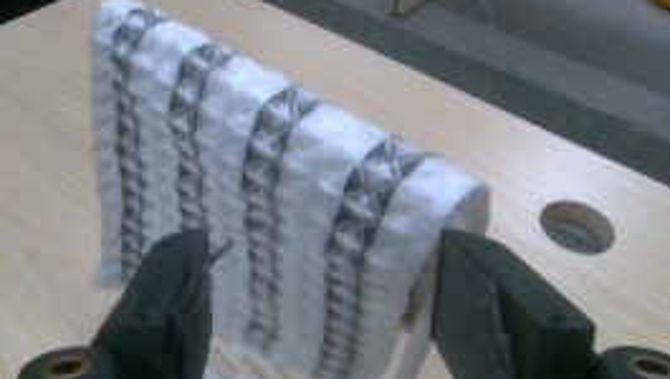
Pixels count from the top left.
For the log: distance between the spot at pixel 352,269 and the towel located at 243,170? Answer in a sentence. The actual distance between the spot at pixel 352,269 and the towel located at 243,170 is close to 43 mm.
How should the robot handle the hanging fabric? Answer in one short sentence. Pinch a fold of it firmly and lift it slowly so that it doesn't snag.
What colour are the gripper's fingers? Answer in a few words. Black or dark grey
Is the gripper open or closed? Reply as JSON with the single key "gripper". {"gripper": "open"}
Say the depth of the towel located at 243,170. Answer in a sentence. Seen from the camera, the towel located at 243,170 lies at a depth of 163 mm.
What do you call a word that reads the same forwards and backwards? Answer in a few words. A palindrome
